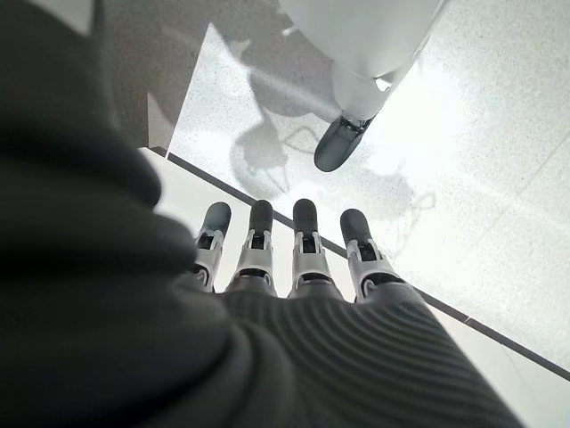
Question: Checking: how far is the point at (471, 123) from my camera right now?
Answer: 17.7 in

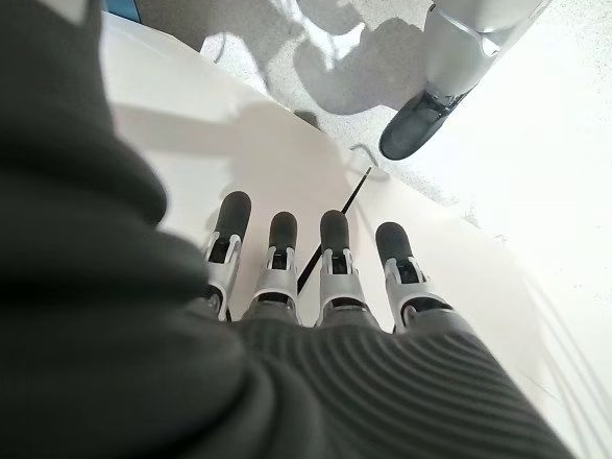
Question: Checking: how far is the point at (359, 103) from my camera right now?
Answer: 20.8 in

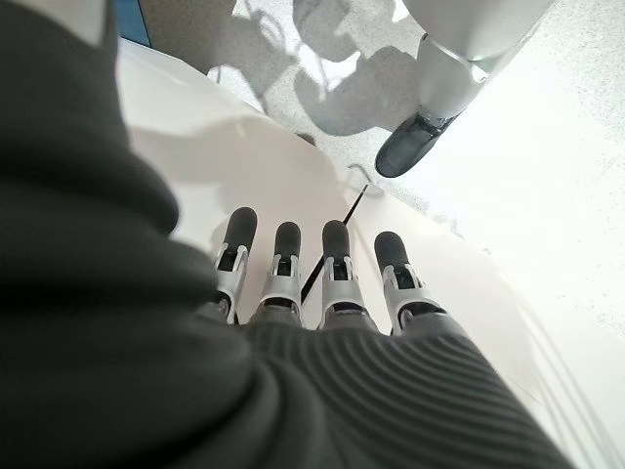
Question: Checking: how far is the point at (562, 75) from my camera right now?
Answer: 16.0 in

